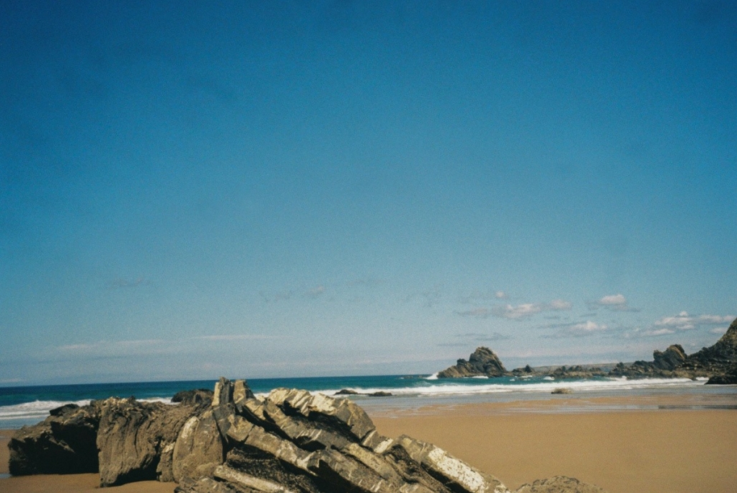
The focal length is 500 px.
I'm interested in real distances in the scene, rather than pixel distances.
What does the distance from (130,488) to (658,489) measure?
933 centimetres

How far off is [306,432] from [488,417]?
539 inches

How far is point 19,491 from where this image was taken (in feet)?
31.1

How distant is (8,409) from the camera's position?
4561 cm

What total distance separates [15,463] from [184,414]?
4.10 meters

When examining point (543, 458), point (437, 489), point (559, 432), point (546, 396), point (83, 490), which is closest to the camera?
point (437, 489)

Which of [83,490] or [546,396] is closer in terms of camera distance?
[83,490]

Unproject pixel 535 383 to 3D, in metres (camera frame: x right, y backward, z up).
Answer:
(23.75, -71.36, -19.50)

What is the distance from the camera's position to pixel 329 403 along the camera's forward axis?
826cm

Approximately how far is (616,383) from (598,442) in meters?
49.7

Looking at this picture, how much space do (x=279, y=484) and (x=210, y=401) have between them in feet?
17.8

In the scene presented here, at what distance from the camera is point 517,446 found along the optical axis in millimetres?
12864

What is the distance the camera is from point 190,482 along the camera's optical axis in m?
7.50

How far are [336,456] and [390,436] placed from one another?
860cm

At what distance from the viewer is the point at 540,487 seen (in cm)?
695

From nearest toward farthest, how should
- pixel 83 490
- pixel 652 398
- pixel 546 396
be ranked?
pixel 83 490
pixel 652 398
pixel 546 396

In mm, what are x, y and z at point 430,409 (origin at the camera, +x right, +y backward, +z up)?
(3202, -26057, -8506)

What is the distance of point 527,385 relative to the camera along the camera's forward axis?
61.6 metres

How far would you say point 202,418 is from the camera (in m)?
9.58

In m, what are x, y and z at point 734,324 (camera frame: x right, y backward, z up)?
(56.14, -76.93, -12.06)

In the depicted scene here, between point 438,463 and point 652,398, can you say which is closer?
point 438,463

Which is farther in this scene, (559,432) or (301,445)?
(559,432)

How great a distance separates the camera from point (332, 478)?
728 centimetres
